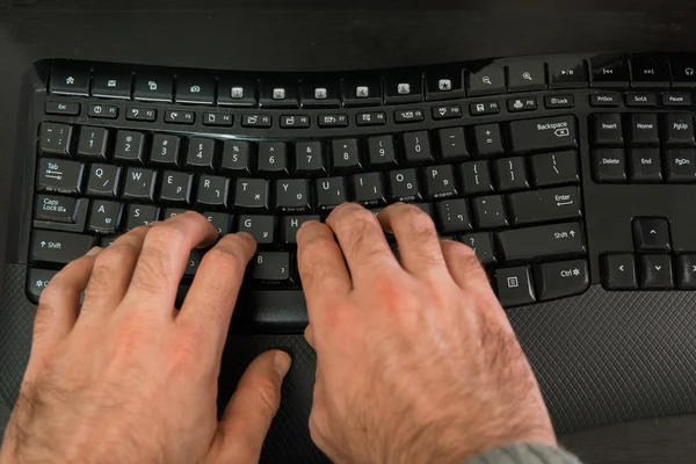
Prompt: Check whether the distance from the camera to the enter key @ 545,205 is below 1 m. Answer yes or no.
Response: Yes.

Prompt: What's the camera depth reading for the shift key @ 541,241?
Response: Around 0.531 m.

Prompt: Between the shift key @ 541,241 and the enter key @ 545,205, how far is it?
Response: The distance is about 0.020 m.

